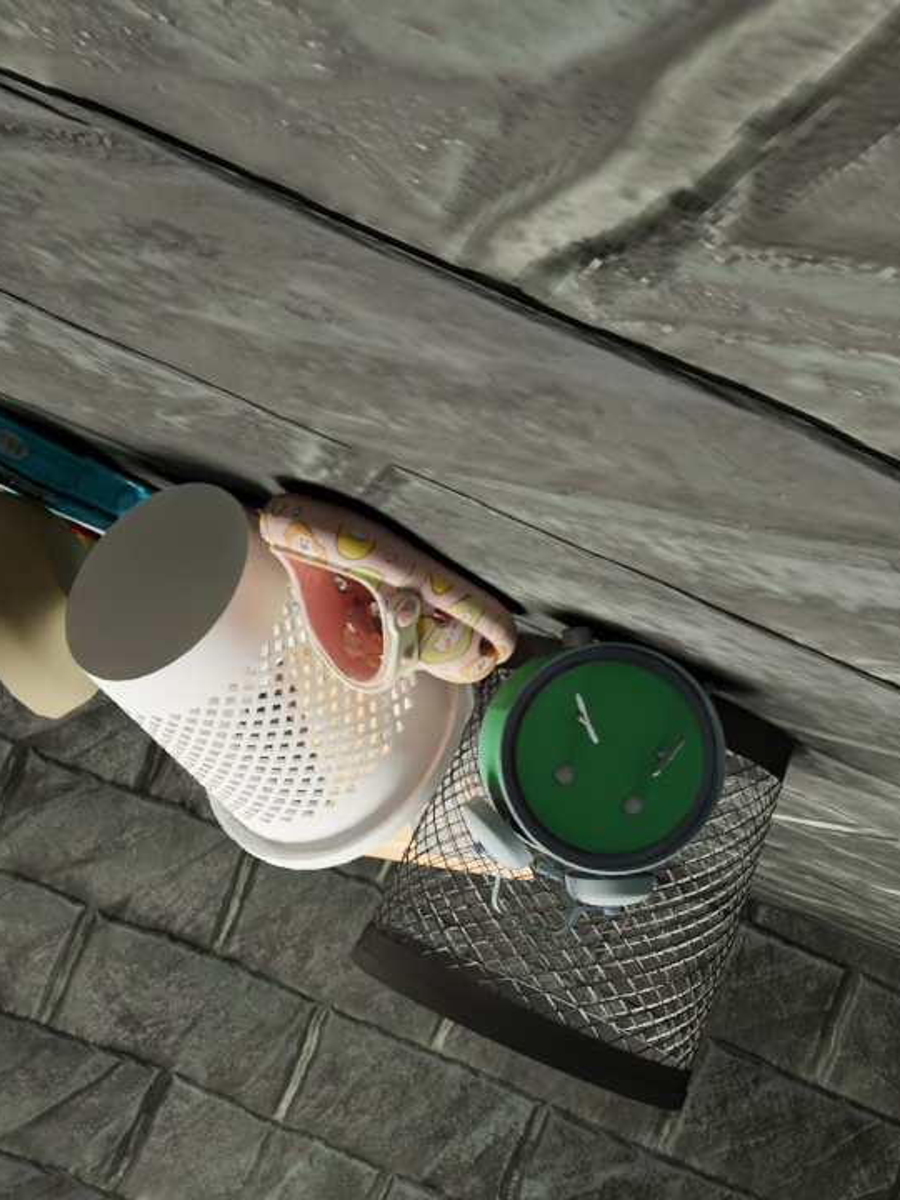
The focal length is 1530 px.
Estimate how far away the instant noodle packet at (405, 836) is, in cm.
110.5
